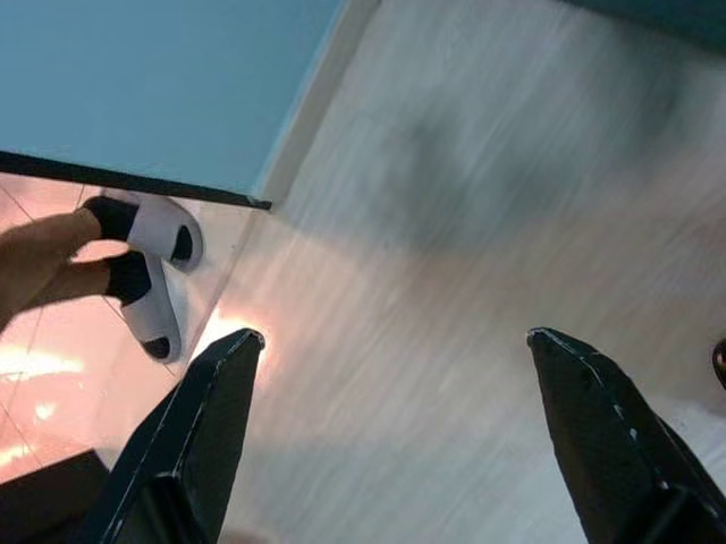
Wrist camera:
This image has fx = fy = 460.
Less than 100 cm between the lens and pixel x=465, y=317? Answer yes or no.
Yes.
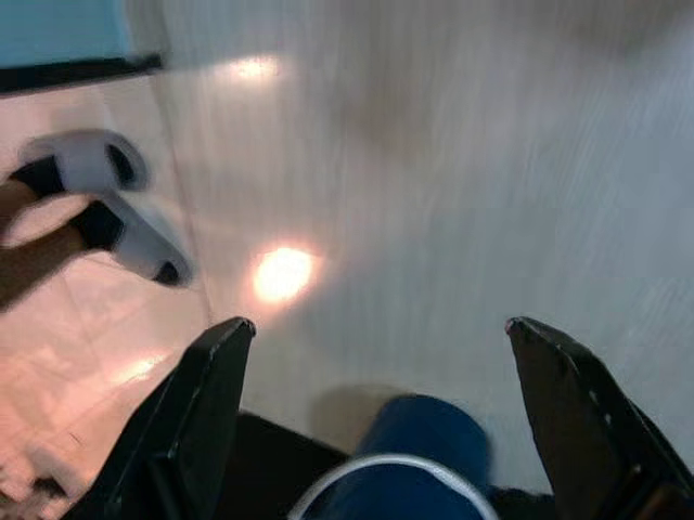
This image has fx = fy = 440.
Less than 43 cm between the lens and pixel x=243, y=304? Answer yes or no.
No.
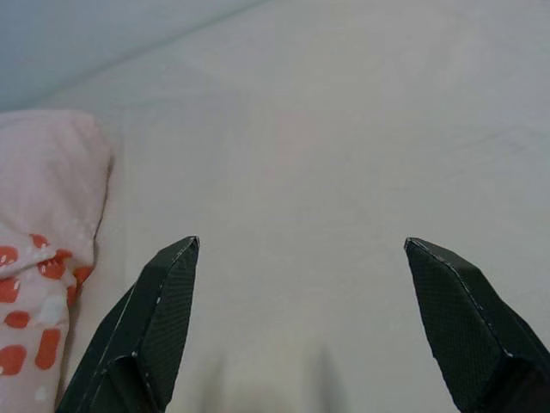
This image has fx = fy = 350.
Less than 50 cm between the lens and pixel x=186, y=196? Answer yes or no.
Yes.
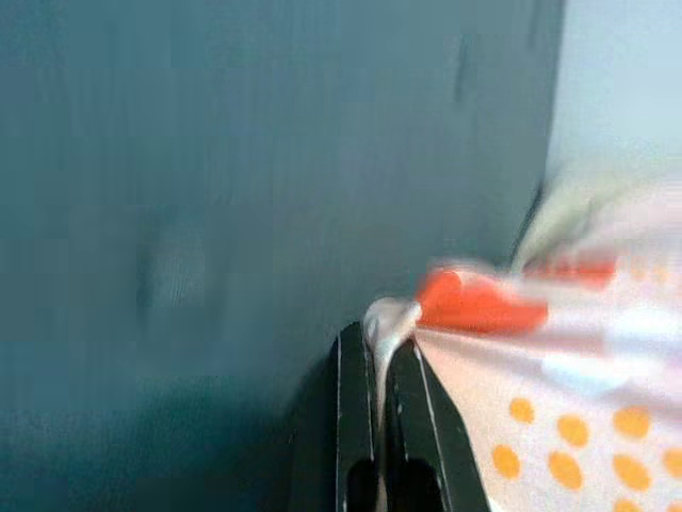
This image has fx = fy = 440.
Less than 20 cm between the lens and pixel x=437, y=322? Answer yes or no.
Yes.
